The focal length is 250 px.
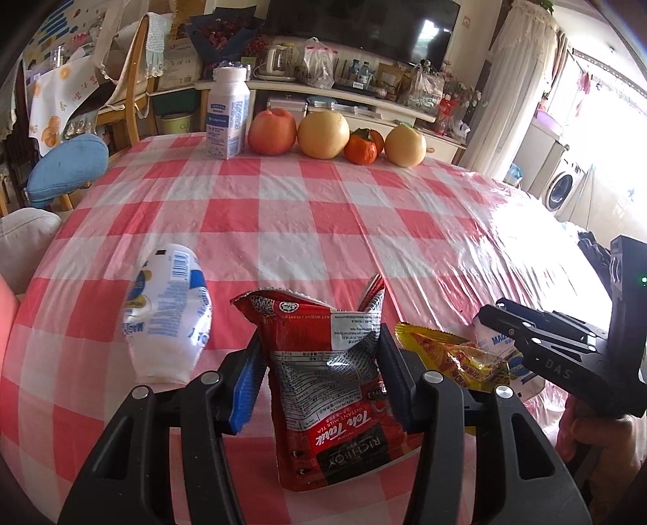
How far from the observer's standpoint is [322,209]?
0.877ft

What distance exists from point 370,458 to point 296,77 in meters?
1.52

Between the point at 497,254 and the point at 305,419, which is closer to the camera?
the point at 305,419

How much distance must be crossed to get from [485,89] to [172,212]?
209.2 cm

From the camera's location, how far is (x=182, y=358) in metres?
0.11

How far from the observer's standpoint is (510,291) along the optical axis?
9.62 inches

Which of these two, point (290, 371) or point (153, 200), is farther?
point (153, 200)

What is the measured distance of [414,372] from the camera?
80 mm

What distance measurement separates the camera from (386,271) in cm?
22.1

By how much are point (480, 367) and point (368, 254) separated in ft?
0.47

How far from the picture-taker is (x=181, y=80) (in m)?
0.93

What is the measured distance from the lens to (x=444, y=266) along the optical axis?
246mm

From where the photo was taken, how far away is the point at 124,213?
0.665 ft

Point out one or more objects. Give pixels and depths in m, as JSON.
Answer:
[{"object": "apple", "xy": [271, 131], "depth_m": 0.307}, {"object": "red-and-white checked cloth", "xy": [323, 209], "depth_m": 0.268}, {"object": "white bottle", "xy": [227, 114], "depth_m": 0.263}, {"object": "yellow snack wrapper", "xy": [453, 355], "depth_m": 0.135}, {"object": "red Teh Tarik milk-tea packet", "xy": [336, 387], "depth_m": 0.096}]

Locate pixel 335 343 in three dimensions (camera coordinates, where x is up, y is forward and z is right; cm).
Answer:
(-3.2, 10.0, 0.4)

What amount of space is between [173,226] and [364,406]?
220 mm

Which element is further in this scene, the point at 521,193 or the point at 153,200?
the point at 521,193

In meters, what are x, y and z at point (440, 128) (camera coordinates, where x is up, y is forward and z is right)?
(0.936, 1.354, 0.777)
